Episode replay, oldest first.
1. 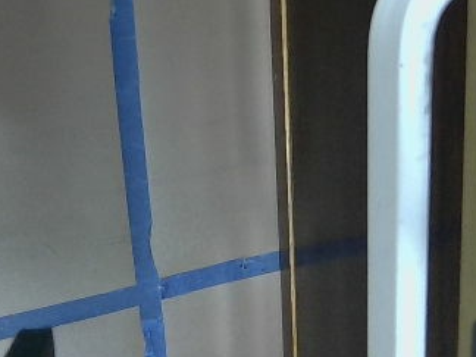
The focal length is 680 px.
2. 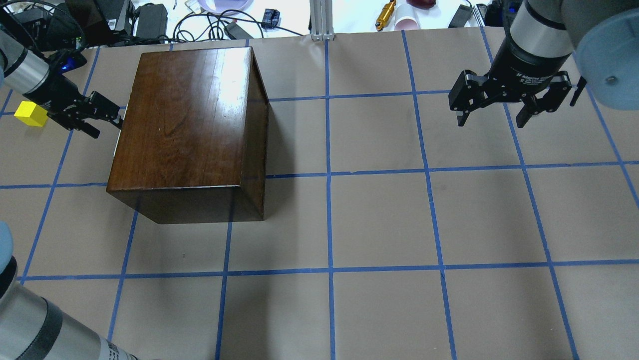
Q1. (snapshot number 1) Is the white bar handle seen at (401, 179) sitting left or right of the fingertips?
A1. right

